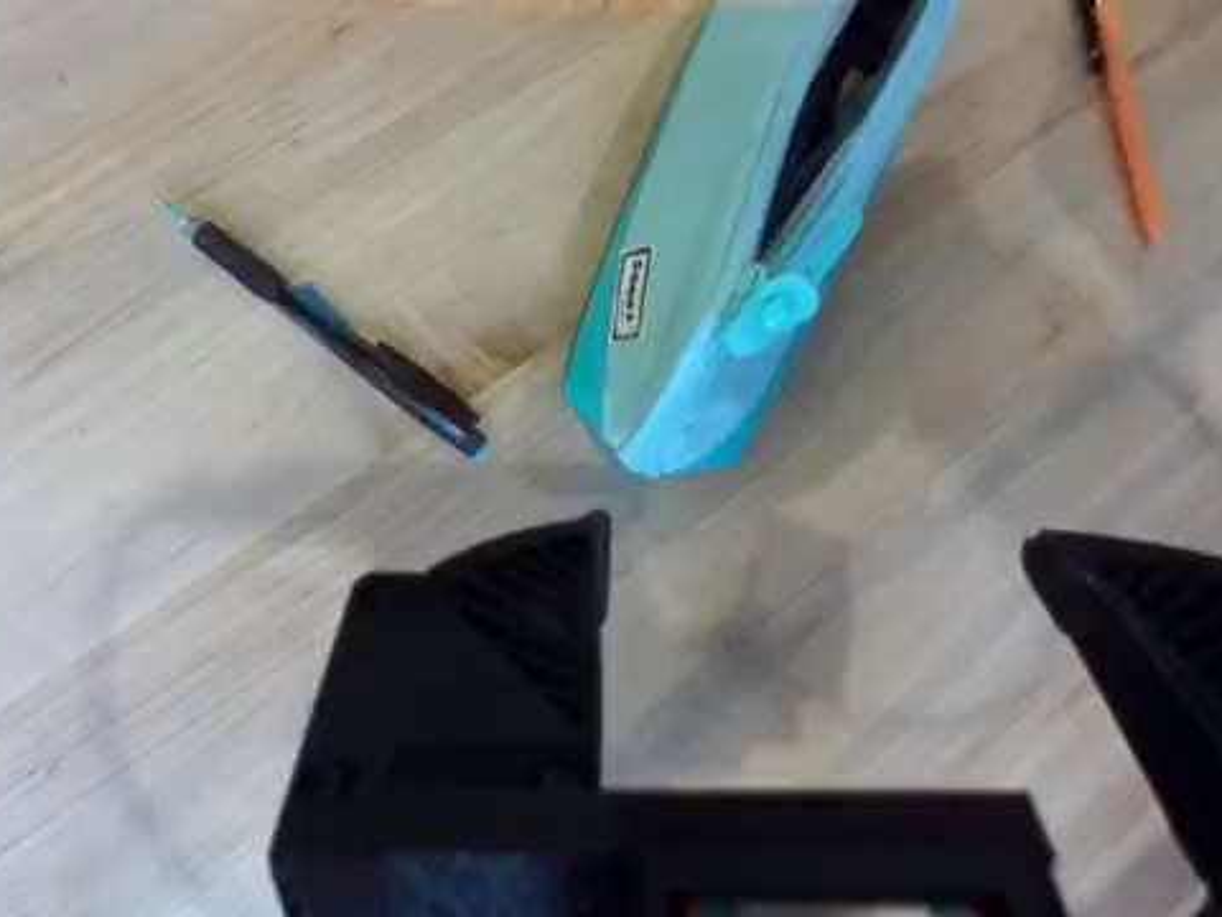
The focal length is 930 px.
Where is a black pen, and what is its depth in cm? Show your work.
Pixel: (390, 370)
Edge pixels: (162, 201), (484, 442)
Size in the image = √((484 - 162)² + (442 - 201)²) = 402 px
Real size ≈ 14.7 cm
Distance = focal length × real size / size in the image = 930 × 14.7 / 402 = 34.0 cm
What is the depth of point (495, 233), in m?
0.367
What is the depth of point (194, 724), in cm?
32.8
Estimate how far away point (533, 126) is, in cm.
37.4
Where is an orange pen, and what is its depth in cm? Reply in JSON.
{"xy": [1108, 39], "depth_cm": 42.6}
